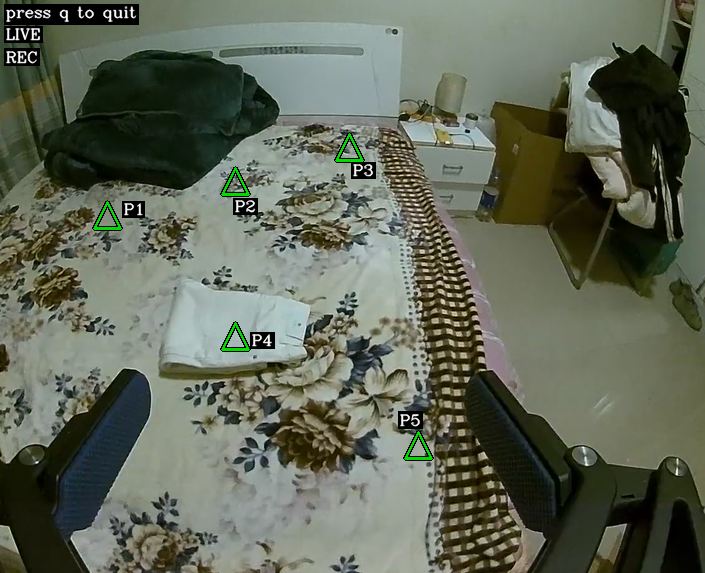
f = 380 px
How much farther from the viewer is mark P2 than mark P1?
19.3 cm
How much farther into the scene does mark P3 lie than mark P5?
75.8 cm
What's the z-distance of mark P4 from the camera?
71.5 cm
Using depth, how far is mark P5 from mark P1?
105.9 cm
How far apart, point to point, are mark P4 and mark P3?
94.4 cm
